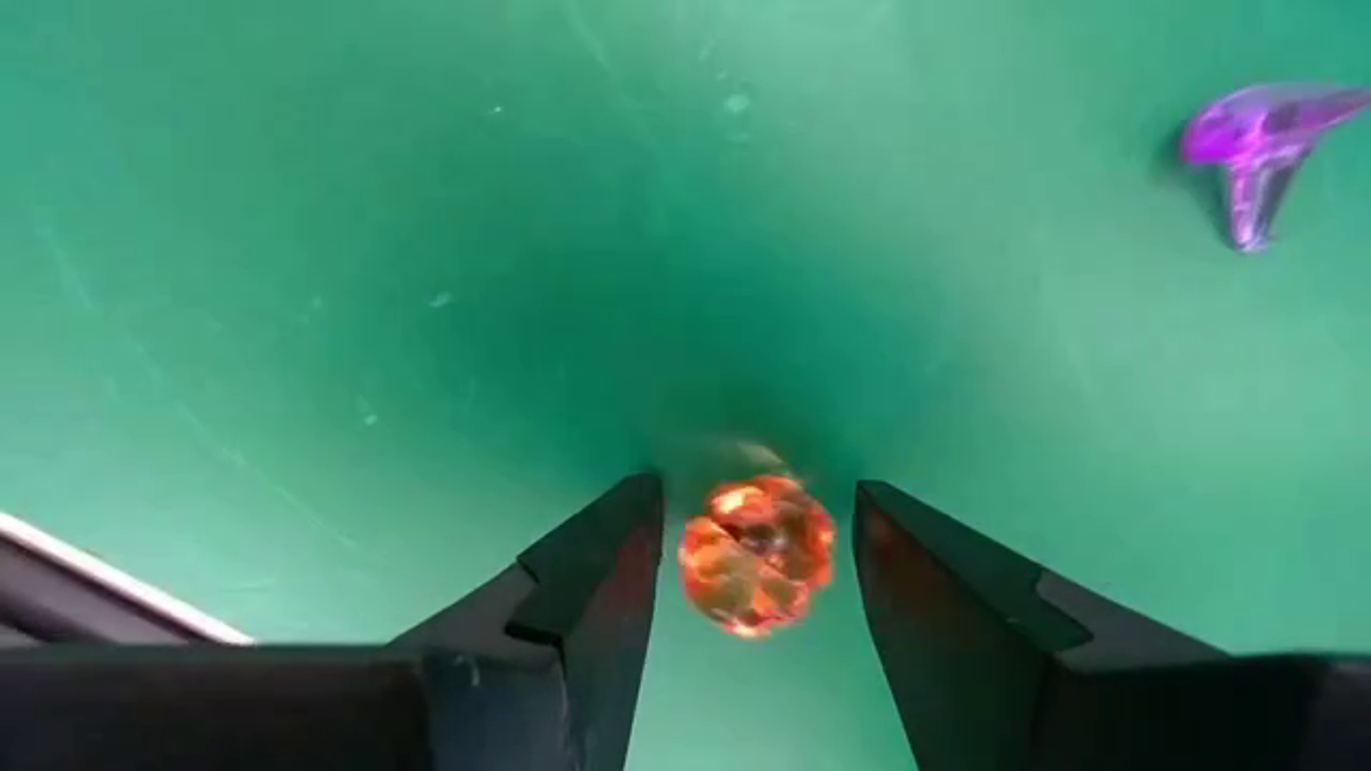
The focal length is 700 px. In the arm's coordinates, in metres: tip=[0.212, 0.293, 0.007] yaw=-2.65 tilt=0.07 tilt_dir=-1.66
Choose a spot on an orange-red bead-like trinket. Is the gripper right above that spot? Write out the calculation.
Orange-red bead-like trinket: pixel (755, 553)
Where the gripper would land: (761, 506)
Gap right in the picture ≈ -0.003 m
Gap up in the picture ≈ -0.003 m
Picture right, in the arm's axes = (cos(yaw), sin(yaw)) = (cos(-2.65), sin(-2.65)) = (-0.882, -0.472)
Picture up, in the arm's axes = (-sin(yaw), cos(yaw)) = (0.472, -0.882)
Move = gap right * picture right + gap up * picture up = -0.003 * (-0.882, -0.472) + (-0.003) * (0.472, -0.882) = (0.001, 0.004) m
New position = tip + move = (0.212, 0.293) + (0.001, 0.004) = (0.213, 0.297) m
Distance to move = sqrt(0.001^2 + 0.004^2) = 0.004 m
Lined up (within 0.02 m)? 0.004 < 0.02, so yes
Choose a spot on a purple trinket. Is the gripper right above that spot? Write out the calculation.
Purple trinket: pixel (1254, 133)
Where the gripper would land: (761, 506)
Gap right in the picture ≈ 0.064 m
Gap up in the picture ≈ 0.055 m
Picture right, in the arm's axes = (cos(yaw), sin(yaw)) = (cos(-2.65), sin(-2.65)) = (-0.882, -0.472)
Picture up, in the arm's axes = (-sin(yaw), cos(yaw)) = (0.472, -0.882)
Move = gap right * picture right + gap up * picture up = 0.064 * (-0.882, -0.472) + 0.055 * (0.472, -0.882) = (-0.030, -0.079) m
New position = tip + move = (0.212, 0.293) + (-0.030, -0.079) = (0.182, 0.214) m
Distance to move = sqrt((-0.030)^2 + (-0.079)^2) = 0.085 m
Lined up (within 0.02 m)? 0.085 >= 0.02, so no
